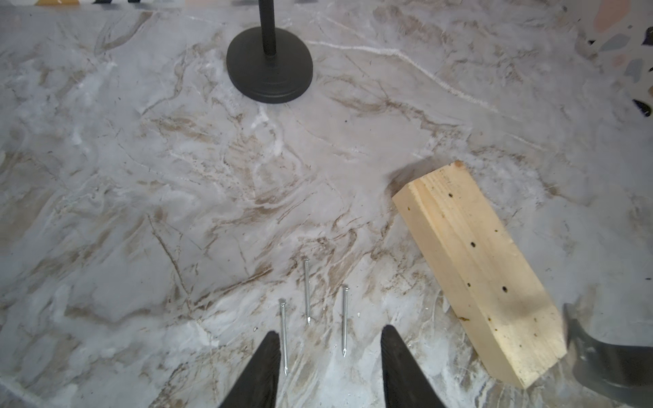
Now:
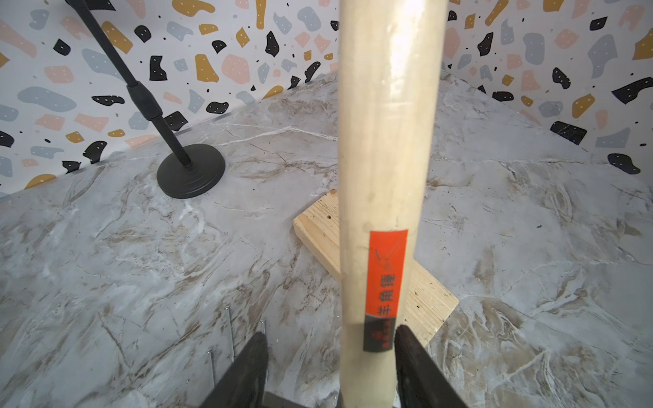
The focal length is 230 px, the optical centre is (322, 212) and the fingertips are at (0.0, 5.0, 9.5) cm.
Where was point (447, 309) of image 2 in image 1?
[564, 347]
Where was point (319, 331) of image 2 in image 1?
[405, 318]
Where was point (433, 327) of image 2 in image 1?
[547, 362]
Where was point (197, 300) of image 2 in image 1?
[270, 238]
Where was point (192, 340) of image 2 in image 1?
[262, 284]
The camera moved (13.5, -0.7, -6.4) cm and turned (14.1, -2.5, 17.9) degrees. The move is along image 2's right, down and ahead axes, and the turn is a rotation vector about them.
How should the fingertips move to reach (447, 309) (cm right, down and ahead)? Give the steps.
Same point in image 1: (564, 347)
Lens distortion: small
Without the rotation = (564, 347) rotated by (-14.1, 2.5, -17.9) degrees = (674, 338)
Shift in x = 674 − 447 = 227 px
Pixels from centre = 674 − 322 = 352 px
Depth = (focal length × move right − pixels from centre × move ahead) / shift = (230 × 13.5 − 352 × (-6.4)) / 227 = (3105 − (-2252.8)) / 227 = 5357.8 / 227 = 23.6 cm
Right of the camera ≈ 12.9 cm
Down from the camera ≈ 9.3 cm
From the fingertips = (right, down, depth) − fingertips = (12.9, 9.3, 23.6) − (0.0, 5.0, 9.5) = (12.9, 4.3, 14.1) cm
Between the fingers? no
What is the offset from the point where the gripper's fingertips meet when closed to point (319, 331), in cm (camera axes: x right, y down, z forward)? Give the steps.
Same point in image 1: (405, 318)
Lens distortion: small
Without the rotation = (405, 318) rotated by (-14.1, 2.5, -17.9) degrees = (473, 359)
Shift in x = 473 − 319 = 154 px
Pixels from centre = 473 − 322 = 151 px
Depth = (focal length × move right − pixels from centre × move ahead) / shift = (230 × 13.5 − 151 × (-6.4)) / 154 = (3105 − (-966.4)) / 154 = 4071.4 / 154 = 26.4 cm
Right of the camera ≈ -0.3 cm
Down from the camera ≈ 12.8 cm
From the fingertips = (right, down, depth) − fingertips = (-0.3, 12.8, 26.4) − (0.0, 5.0, 9.5) = (-0.3, 7.8, 16.9) cm
Between the fingers? no
